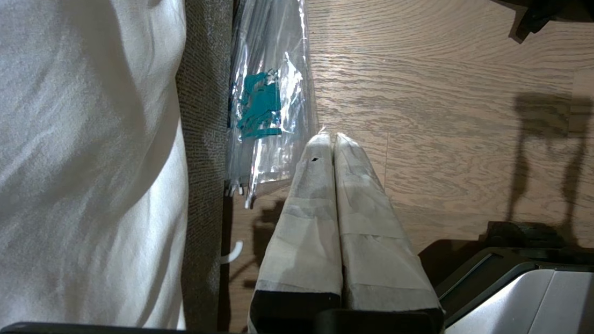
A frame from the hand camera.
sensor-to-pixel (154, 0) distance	9.2 inches.
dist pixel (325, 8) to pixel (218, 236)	16.1 inches.
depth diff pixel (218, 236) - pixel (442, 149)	-5.3 inches.
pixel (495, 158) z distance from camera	23.3 inches.
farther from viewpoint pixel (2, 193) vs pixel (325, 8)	Pixel (325, 8).
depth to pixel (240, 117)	20.1 inches.
